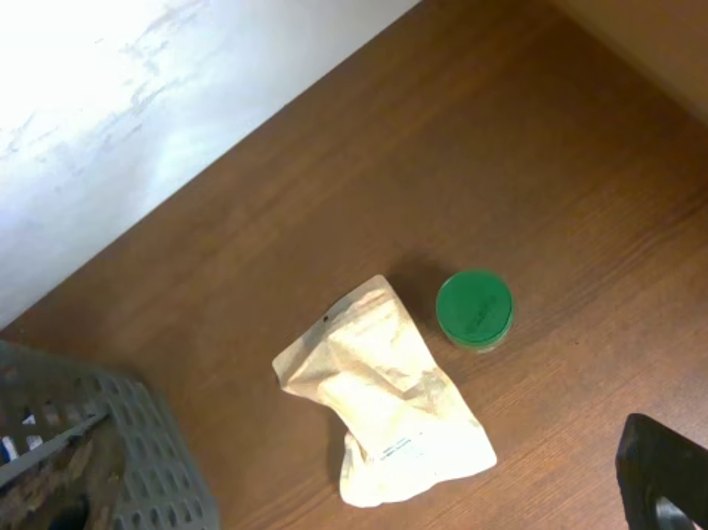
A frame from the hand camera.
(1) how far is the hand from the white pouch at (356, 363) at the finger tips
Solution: About 15.0 inches.
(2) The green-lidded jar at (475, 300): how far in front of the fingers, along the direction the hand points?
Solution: About 11.6 inches.
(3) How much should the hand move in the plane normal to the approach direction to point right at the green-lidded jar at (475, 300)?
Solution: Right: 3.4 inches, down: 5.1 inches.
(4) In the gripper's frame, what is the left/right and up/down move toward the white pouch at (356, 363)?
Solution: Left: 0.8 inches, down: 8.4 inches.
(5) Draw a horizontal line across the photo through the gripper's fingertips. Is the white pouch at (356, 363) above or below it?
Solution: Above.
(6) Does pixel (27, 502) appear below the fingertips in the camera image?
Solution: Yes.
